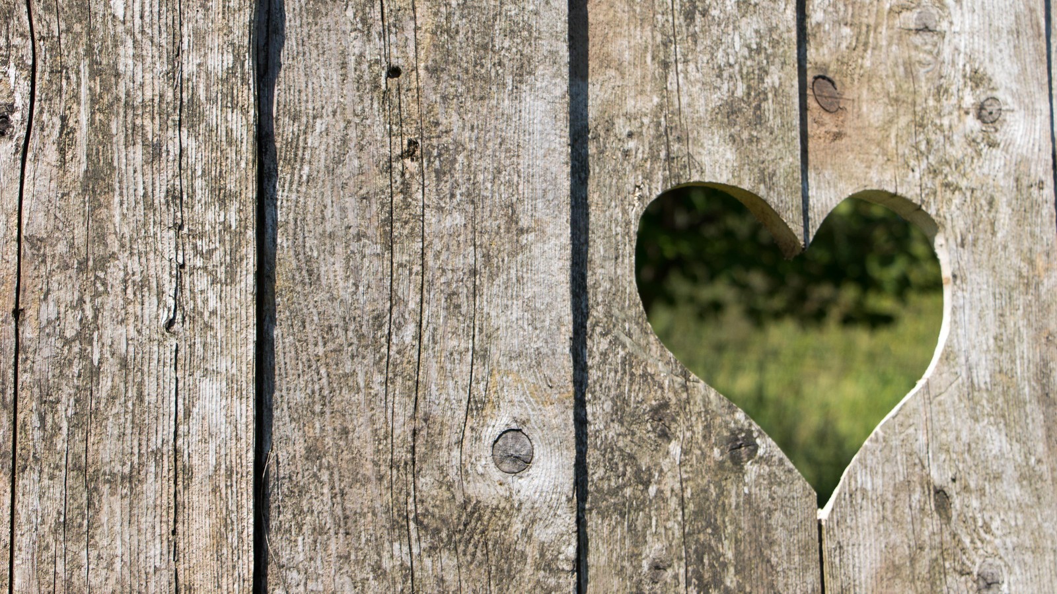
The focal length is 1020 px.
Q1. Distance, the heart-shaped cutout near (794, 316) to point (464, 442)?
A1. about 326mm

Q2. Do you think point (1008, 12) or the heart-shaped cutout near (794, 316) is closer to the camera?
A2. point (1008, 12)

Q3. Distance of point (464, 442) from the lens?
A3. about 197mm

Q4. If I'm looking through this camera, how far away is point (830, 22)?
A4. about 213mm

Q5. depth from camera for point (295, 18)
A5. about 196mm

